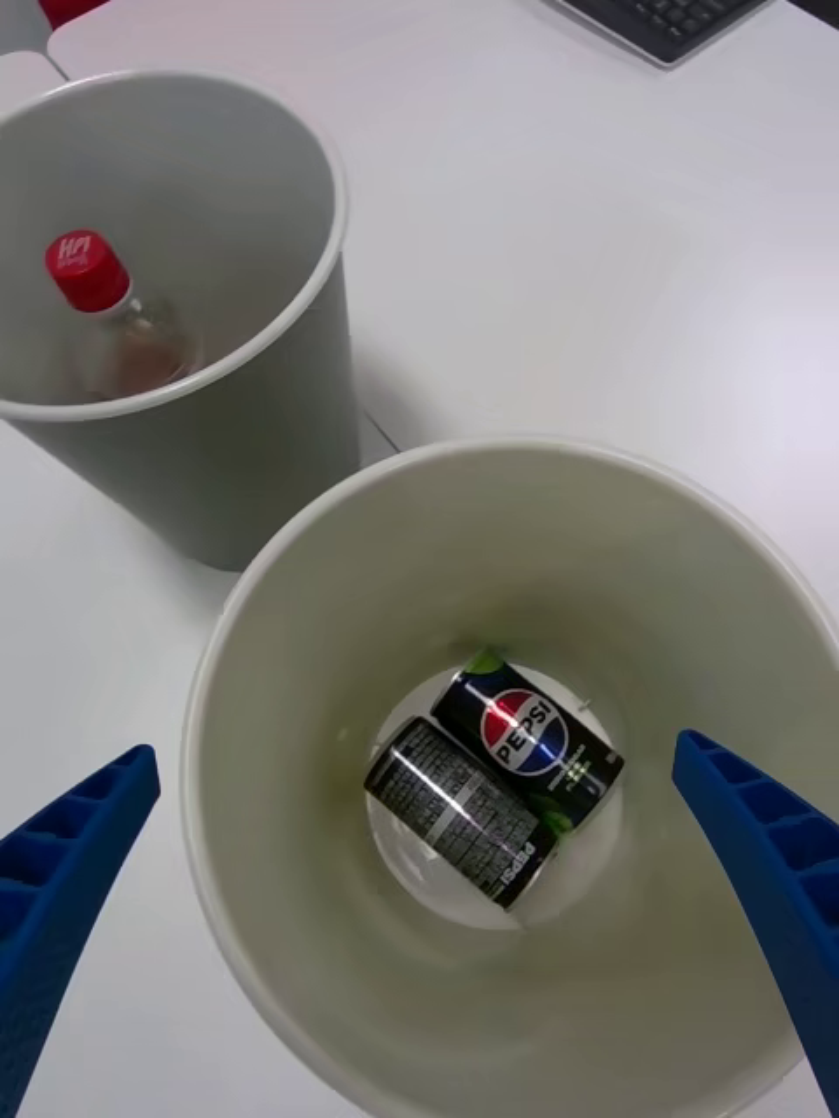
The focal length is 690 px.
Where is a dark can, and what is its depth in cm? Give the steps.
Position in the image: (423, 778)
Endpoints: (385, 744), (534, 874)
Apparent span = √((534 − 385)² + (874 − 744)²) = 198 px
True span ≈ 10.1 cm
Depth = focal length × true span / apparent span = 690 × 10.1 / 198 = 35.2 cm
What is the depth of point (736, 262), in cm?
55.5
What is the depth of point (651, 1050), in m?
0.203
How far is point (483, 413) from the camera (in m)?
0.514
